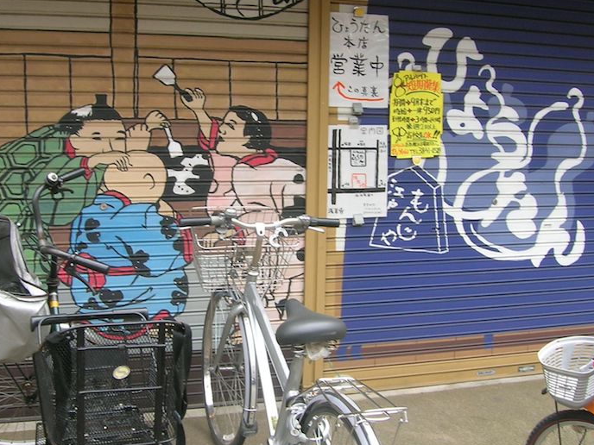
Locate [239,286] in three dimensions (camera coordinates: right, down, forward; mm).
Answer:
(-301, 335, 3410)

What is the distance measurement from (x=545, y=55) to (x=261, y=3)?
229cm

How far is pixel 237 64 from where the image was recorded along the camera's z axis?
170 inches

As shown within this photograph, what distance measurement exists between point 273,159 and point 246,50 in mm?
740

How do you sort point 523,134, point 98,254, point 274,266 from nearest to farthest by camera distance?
point 274,266, point 98,254, point 523,134

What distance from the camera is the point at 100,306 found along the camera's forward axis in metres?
4.10

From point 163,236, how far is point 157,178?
38cm

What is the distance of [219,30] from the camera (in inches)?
167

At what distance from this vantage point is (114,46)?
402cm

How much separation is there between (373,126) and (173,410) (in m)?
2.93

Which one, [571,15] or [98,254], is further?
[571,15]

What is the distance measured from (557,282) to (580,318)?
38 cm

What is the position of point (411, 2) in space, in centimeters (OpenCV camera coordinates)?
(80, -156, 471)

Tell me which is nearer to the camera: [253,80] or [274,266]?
[274,266]

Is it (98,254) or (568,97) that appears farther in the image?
(568,97)

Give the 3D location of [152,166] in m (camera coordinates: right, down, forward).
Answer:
(-0.93, -0.36, 4.14)

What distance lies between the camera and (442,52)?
4.82 m

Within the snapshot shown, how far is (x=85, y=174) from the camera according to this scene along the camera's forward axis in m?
3.98

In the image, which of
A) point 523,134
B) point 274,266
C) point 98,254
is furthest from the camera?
point 523,134

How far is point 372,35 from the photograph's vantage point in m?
4.60

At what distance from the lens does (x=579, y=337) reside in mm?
3002

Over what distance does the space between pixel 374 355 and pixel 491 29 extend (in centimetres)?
255

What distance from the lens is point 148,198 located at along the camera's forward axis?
163 inches
